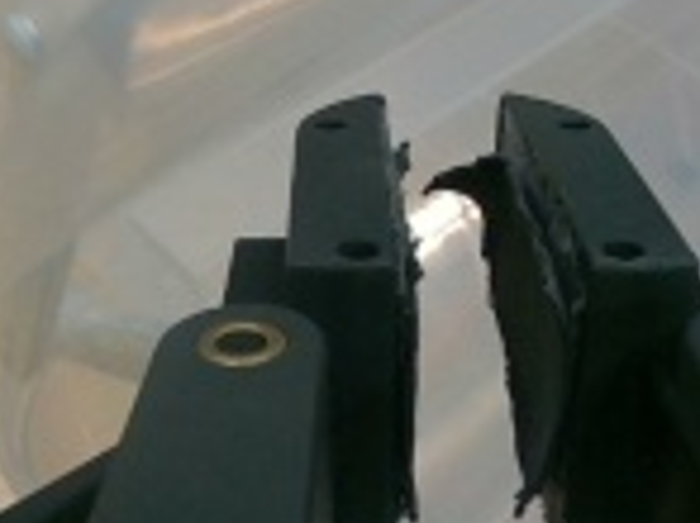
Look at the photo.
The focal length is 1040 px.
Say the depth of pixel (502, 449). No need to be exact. ~321 mm
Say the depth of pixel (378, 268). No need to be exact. ~85 mm
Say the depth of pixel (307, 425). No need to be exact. ~69 mm
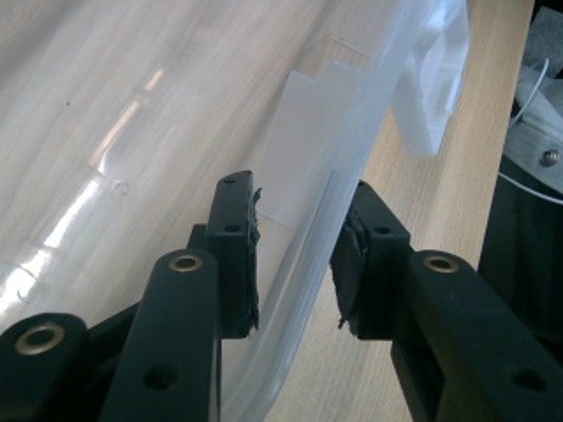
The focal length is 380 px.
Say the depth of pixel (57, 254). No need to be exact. ~155 mm
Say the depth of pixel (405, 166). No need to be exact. ~208 mm
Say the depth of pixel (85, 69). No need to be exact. ~189 mm
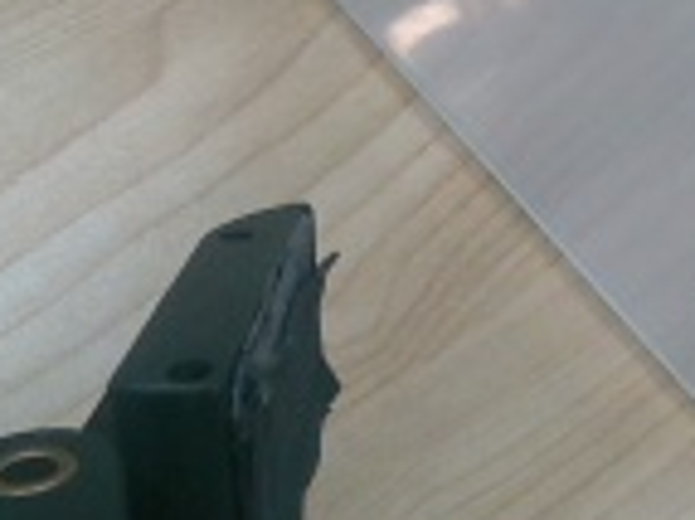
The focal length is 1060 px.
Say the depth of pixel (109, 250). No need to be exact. ~187 mm
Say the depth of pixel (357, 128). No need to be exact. ~204 mm
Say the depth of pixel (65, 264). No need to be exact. ~185 mm
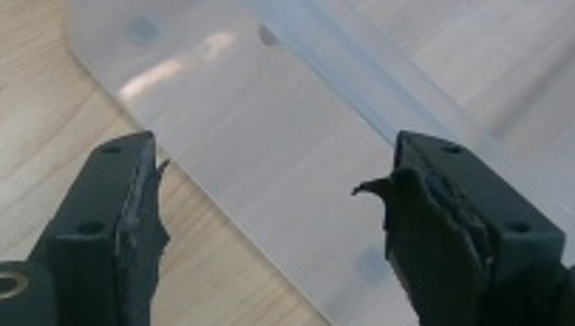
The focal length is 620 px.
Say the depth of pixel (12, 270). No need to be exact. ~74 mm
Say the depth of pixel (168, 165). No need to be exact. ~210 mm
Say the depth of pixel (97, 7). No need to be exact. ~186 mm
